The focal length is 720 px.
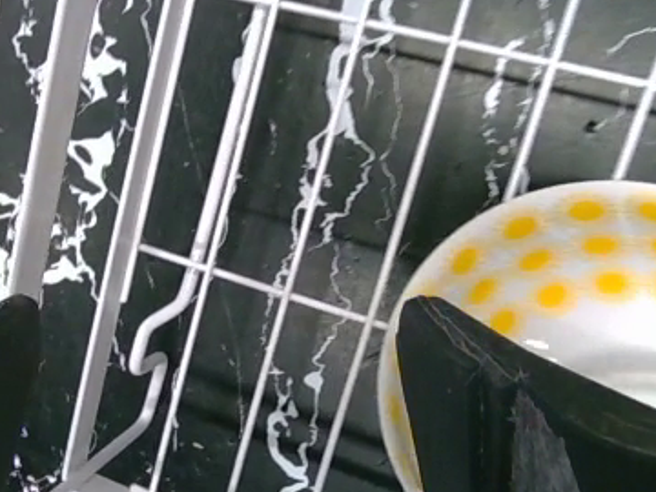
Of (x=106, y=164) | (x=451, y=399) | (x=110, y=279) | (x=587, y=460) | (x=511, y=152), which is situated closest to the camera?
(x=587, y=460)

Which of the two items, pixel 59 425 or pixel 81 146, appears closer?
pixel 81 146

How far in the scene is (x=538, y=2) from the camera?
0.24 meters

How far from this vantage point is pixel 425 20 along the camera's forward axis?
244 mm

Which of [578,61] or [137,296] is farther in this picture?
[137,296]

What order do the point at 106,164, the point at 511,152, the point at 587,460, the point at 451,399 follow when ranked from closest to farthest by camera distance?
the point at 587,460 → the point at 451,399 → the point at 511,152 → the point at 106,164

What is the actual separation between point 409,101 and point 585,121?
0.187 feet

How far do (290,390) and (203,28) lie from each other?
14.0cm

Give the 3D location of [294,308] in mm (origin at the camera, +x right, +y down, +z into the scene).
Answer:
(-13, 23, 269)

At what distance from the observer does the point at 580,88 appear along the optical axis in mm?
238

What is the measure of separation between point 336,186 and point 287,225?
2.3 cm

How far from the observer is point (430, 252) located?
10.08 inches

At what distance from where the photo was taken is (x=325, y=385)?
27.2 cm

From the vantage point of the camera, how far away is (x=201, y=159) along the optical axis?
267mm

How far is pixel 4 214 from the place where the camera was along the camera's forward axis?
288 millimetres

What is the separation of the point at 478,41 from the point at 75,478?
19.8 centimetres

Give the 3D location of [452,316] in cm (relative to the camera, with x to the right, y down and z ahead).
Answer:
(2.2, 1.2, 12.9)

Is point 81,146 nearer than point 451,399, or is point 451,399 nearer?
point 451,399

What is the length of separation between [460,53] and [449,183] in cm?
4.4

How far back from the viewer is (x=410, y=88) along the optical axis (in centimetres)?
24.8

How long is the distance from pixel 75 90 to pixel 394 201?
12.4cm

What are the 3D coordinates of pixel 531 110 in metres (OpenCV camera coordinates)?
(0.066, -0.045, 0.242)

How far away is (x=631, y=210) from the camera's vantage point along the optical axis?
0.616 ft
